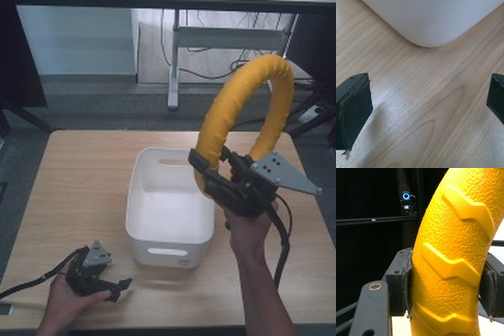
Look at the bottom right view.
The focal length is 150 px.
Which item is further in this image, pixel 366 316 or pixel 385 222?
pixel 385 222

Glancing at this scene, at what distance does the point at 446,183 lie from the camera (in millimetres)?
68

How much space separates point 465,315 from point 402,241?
4.898 ft

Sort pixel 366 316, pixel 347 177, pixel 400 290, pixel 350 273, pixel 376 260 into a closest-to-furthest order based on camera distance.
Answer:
pixel 366 316 → pixel 400 290 → pixel 347 177 → pixel 350 273 → pixel 376 260

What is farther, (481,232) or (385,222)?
(385,222)

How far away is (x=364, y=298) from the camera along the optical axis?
6.5 cm

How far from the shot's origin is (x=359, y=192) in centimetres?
119.7

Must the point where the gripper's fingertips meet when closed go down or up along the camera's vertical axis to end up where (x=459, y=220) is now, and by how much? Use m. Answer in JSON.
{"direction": "up", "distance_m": 0.022}

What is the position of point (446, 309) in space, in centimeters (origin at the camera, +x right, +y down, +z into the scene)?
(1.2, 2.7, 7.1)

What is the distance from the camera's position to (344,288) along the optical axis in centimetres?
122.9

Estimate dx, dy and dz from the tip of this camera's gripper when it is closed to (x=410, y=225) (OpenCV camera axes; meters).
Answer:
(-0.109, -0.282, 1.444)

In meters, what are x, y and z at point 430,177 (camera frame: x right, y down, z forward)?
(0.100, -0.719, 1.458)

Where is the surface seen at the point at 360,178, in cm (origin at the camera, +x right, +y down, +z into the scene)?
(-45.1, -56.7, 119.1)

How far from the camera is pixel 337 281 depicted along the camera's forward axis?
1190 millimetres

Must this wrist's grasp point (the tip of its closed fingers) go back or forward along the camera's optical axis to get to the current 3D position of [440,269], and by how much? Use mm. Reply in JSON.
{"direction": "back", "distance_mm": 42}

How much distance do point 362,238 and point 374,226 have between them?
14.0 cm

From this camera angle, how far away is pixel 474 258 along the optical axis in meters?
0.07

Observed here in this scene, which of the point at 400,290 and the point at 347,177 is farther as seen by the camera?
the point at 347,177

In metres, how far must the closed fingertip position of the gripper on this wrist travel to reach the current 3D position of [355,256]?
1.25

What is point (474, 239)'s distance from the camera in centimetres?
6.6

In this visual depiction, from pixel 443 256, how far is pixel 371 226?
130.5 centimetres

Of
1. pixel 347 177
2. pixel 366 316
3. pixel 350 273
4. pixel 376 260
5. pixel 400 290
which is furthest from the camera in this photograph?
pixel 376 260

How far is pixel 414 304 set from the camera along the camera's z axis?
0.08m

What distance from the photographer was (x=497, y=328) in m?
0.48

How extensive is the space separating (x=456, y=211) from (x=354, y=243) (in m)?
1.28

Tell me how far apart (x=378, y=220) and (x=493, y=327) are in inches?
42.52

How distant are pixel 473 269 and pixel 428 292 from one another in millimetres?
24
